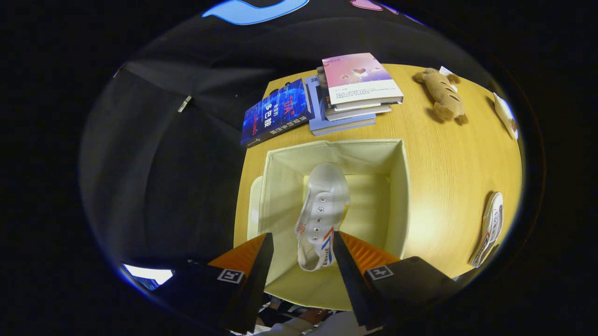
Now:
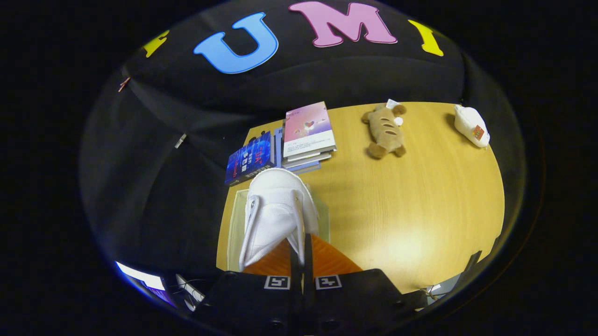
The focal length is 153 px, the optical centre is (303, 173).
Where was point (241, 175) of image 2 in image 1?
[263, 132]
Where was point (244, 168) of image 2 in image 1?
[267, 122]
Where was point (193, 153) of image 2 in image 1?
[200, 116]
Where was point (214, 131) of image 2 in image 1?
[225, 88]
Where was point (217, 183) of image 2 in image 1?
[230, 146]
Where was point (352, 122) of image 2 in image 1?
[403, 79]
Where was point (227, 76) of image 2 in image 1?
[242, 28]
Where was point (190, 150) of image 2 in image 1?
[196, 113]
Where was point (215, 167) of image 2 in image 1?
[227, 129]
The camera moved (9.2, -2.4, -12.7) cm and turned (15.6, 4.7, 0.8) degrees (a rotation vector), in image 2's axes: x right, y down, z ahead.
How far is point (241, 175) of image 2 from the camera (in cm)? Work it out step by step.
Same point in image 1: (263, 132)
Lens distortion: too large to triangulate
Depth by eye ≈ 56.6 cm
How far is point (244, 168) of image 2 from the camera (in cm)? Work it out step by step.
Same point in image 1: (267, 122)
Lens distortion: too large to triangulate
Depth by eye ≈ 57.3 cm
